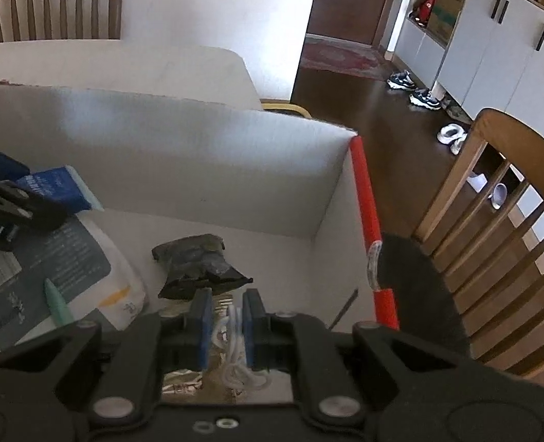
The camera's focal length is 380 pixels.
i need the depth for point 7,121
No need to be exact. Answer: Roughly 23 centimetres
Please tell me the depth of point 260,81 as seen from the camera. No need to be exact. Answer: Roughly 129 centimetres
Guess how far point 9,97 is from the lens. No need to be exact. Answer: Roughly 22 centimetres
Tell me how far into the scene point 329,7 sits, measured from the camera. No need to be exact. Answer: Roughly 254 centimetres
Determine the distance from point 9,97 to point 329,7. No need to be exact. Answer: Roughly 284 centimetres
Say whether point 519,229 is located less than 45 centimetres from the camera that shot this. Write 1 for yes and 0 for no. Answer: 0
